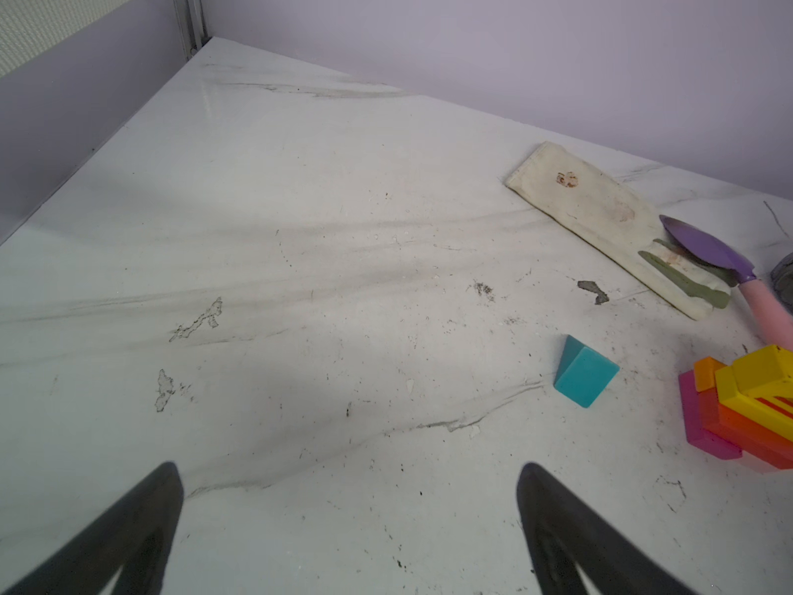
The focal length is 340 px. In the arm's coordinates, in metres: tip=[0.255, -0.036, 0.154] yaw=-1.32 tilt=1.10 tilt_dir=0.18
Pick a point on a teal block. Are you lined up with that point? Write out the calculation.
Teal block: at (584, 375)
Going straight down, the gripper lands at: (317, 523)
Error right in the picture ≈ 0.209 m
Error up in the picture ≈ 0.093 m
Picture right, in the arm's axes = (cos(yaw), sin(yaw)) = (cos(-1.32), sin(-1.32)) = (0.248, -0.969)
Picture up, in the arm's axes = (-sin(yaw), cos(yaw)) = (0.969, 0.248)
Move = error right × picture right + error up × picture up = 0.209 × (0.248, -0.969) + 0.093 × (0.969, 0.248) = (0.142, -0.179) m
Target = tip + move = (0.255, -0.036) + (0.142, -0.179) = (0.397, -0.215) m
Length of the move = √(0.142² + (-0.179)²) = 0.228 m
Lined up (within 0.02 m)? 0.228 ≥ 0.02, so no
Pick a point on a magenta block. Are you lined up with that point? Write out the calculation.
Magenta block: at (700, 437)
Going straight down, the gripper lands at: (317, 523)
Error right in the picture ≈ 0.295 m
Error up in the picture ≈ 0.052 m
Picture right, in the arm's axes = (cos(yaw), sin(yaw)) = (cos(-1.32), sin(-1.32)) = (0.248, -0.969)
Picture up, in the arm's axes = (-sin(yaw), cos(yaw)) = (0.969, 0.248)
Move = error right × picture right + error up × picture up = 0.295 × (0.248, -0.969) + 0.052 × (0.969, 0.248) = (0.124, -0.273) m
Target = tip + move = (0.255, -0.036) + (0.124, -0.273) = (0.379, -0.309) m
Length of the move = √(0.124² + (-0.273)²) = 0.300 m
Lined up (within 0.02 m)? 0.300 ≥ 0.02, so no
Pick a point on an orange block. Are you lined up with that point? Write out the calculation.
Orange block: at (706, 366)
Going straight down, the gripper lands at: (317, 523)
Error right in the picture ≈ 0.318 m
Error up in the picture ≈ 0.102 m
Picture right, in the arm's axes = (cos(yaw), sin(yaw)) = (cos(-1.32), sin(-1.32)) = (0.248, -0.969)
Picture up, in the arm's axes = (-sin(yaw), cos(yaw)) = (0.969, 0.248)
Move = error right × picture right + error up × picture up = 0.318 × (0.248, -0.969) + 0.102 × (0.969, 0.248) = (0.178, -0.283) m
Target = tip + move = (0.255, -0.036) + (0.178, -0.283) = (0.433, -0.319) m
Length of the move = √(0.178² + (-0.283)²) = 0.334 m
Lined up (within 0.02 m)? 0.334 ≥ 0.02, so no
